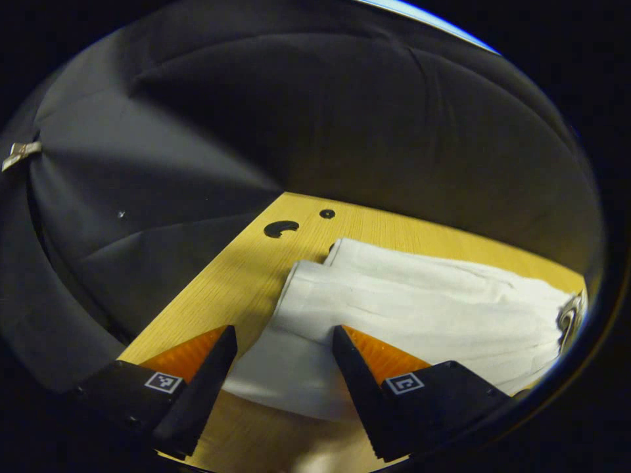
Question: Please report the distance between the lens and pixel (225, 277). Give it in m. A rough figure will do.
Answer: 0.18 meters.

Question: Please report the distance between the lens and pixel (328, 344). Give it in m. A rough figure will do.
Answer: 0.13 meters.

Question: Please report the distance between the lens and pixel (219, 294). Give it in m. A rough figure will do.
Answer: 0.16 meters.

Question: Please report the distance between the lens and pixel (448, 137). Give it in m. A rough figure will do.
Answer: 0.19 meters.

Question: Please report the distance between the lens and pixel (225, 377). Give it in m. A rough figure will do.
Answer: 0.09 meters.

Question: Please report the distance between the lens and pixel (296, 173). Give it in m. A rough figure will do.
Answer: 0.31 meters.

